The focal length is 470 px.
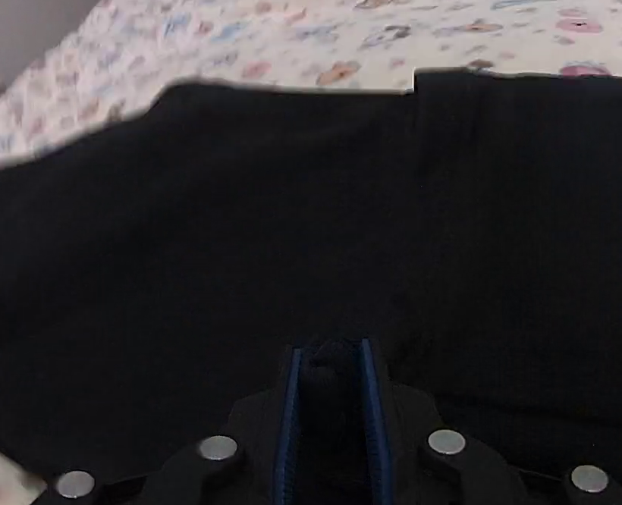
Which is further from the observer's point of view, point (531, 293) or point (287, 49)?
point (287, 49)

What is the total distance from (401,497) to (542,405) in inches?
2.17

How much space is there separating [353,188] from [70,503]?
0.143 meters

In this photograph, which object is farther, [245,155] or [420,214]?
[245,155]

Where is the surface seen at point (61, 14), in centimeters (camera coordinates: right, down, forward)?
(-153.7, -142.2, 227.7)

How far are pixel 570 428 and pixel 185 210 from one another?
172 mm

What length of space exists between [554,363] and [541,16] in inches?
9.85

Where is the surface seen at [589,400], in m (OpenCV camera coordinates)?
(0.068, 0.037, 0.096)

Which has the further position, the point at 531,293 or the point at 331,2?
the point at 331,2

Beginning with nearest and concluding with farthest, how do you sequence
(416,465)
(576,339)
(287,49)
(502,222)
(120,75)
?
(416,465) → (576,339) → (502,222) → (287,49) → (120,75)

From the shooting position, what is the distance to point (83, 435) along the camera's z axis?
149mm

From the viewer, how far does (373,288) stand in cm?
14.5

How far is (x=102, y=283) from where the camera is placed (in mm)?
200

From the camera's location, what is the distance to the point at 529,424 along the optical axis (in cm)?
10.1

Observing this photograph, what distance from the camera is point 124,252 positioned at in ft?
0.670

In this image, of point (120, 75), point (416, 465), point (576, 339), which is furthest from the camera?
point (120, 75)

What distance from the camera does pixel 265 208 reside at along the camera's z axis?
18.6 centimetres

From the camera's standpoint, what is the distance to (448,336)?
123 mm

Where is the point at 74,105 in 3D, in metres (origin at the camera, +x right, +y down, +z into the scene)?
(-0.295, -0.179, 0.507)

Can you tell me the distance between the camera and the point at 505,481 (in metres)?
0.064

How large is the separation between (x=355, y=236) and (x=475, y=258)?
0.044 m

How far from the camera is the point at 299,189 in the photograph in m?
0.185

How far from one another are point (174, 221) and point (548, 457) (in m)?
0.172
